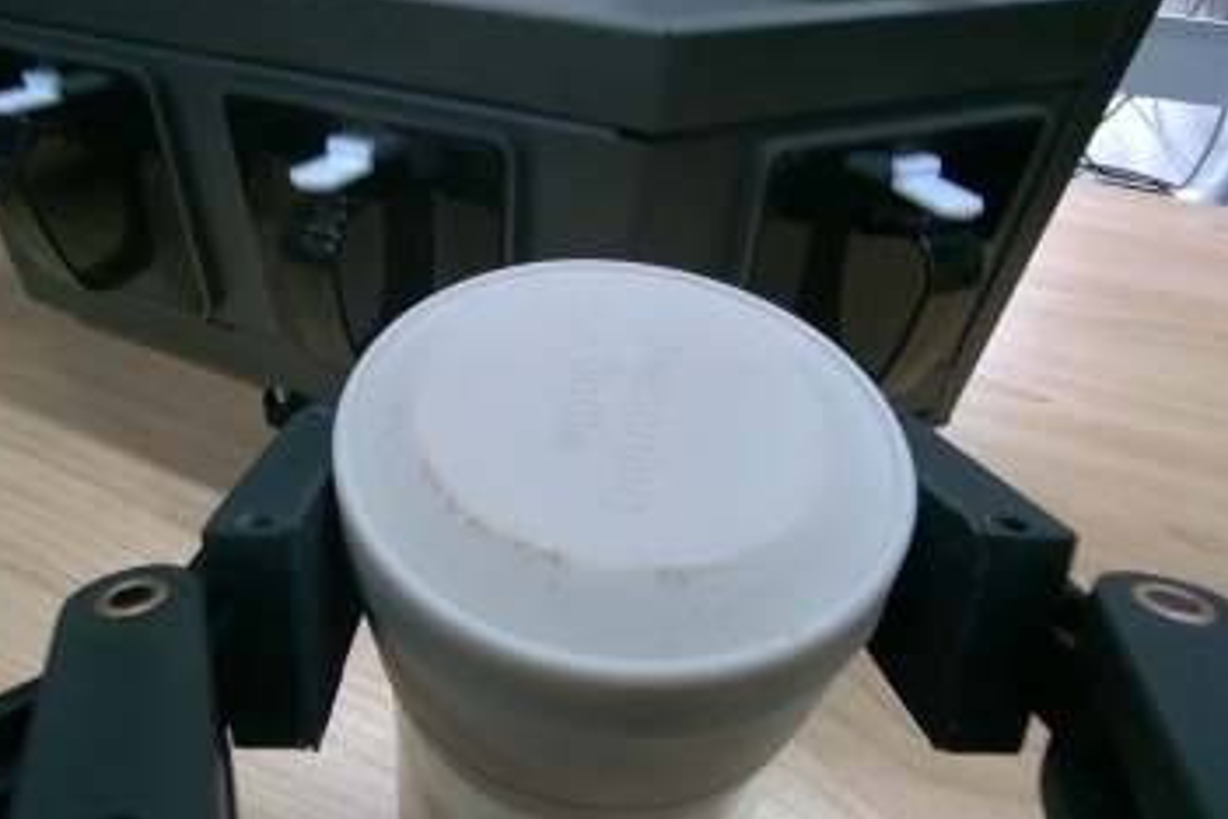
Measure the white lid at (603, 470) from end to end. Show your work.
Physical size ≈ 5.6 cm
Opposite edges: (337, 470), (911, 470)
Apparent size = 911 - 337 = 574 px
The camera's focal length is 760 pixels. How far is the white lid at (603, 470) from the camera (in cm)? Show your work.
Depth = focal length * physical size / apparent size = 760 * 5.6 / 574 = 7.4 cm
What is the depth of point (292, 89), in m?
0.168
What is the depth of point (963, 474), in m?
0.079
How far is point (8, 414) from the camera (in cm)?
25.4
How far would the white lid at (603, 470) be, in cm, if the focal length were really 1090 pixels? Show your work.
Depth = focal length * physical size / apparent size = 1090 * 5.6 / 574 = 10.6 cm
